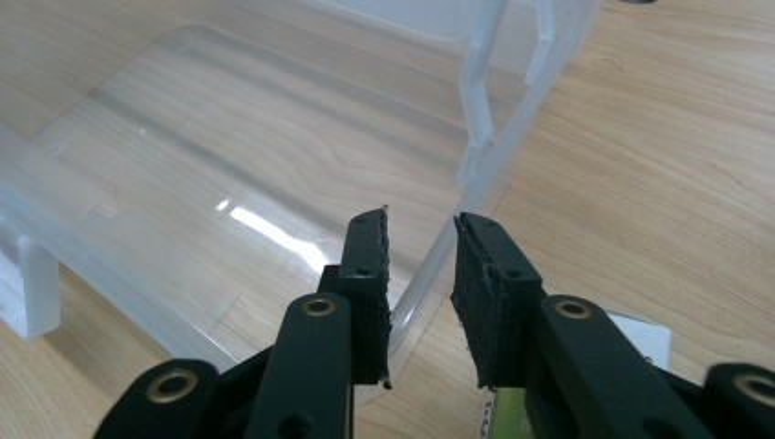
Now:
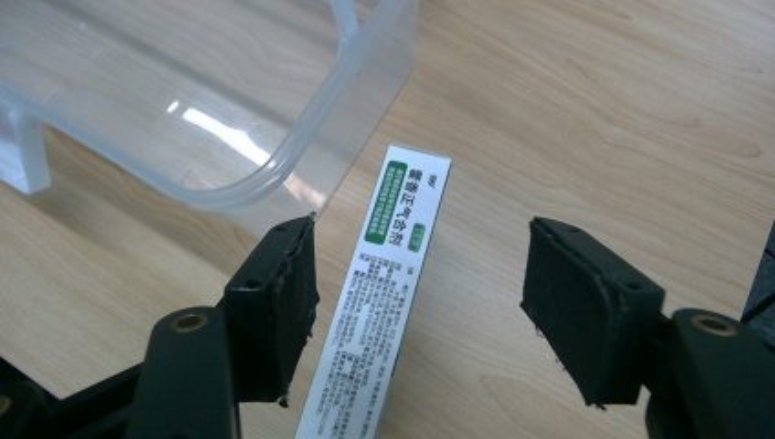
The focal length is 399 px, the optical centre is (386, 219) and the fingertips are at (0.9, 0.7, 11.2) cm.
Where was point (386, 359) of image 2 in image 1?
out of view
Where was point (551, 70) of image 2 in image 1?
[690, 177]
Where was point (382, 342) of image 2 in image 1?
out of view
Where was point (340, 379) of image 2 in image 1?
out of view
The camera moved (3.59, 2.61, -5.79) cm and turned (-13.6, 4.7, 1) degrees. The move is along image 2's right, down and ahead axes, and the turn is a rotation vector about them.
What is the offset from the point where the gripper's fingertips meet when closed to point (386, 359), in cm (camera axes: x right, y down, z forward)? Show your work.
Same point in image 1: out of view, so can't triangulate
Depth by eye ≈ 14.6 cm
Right of the camera = (x − centre x) × depth ÷ focal length = (386 − 386) × 14.6 ÷ 399 = 0.0 cm
Down from the camera = (y − centre y) × depth ÷ focal length = (359 − 219) × 14.6 ÷ 399 = 5.1 cm
From the fingertips = (right, down, depth) − fingertips = (0.0, 5.1, 14.6) − (0.9, 0.7, 11.2) = (-0.9, 4.4, 3.4) cm
Between the fingers? no
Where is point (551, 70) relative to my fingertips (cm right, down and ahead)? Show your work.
Same point in image 1: (690, 177)
Lens distortion: small
Corrected for the turn = (690, 177) rotated by (13.6, -4.7, -1) degrees = (654, 77)
Disparity in x = 654 − 551 = 103 px
Pixels from centre = 654 − 386 = 268 px
Depth = (focal length × move right − pixels from centre × move ahead) ÷ disparity = (399 × 3.59 − 268 × (-5.79)) ÷ 103 = (1432.41 − (-1551.72)) ÷ 103 = 2984.13 ÷ 103 = 29.0 cm
Right of the camera = (x − centre x) × depth ÷ focal length = (551 − 386) × 29.0 ÷ 399 = 12.0 cm
Down from the camera = (y − centre y) × depth ÷ focal length = (70 − 219) × 29.0 ÷ 399 = -10.8 cm
From the fingertips = (right, down, depth) − fingertips = (12.0, -10.8, 29.0) − (0.9, 0.7, 11.2) = (11.1, -11.5, 17.8) cm
Between the fingers? no
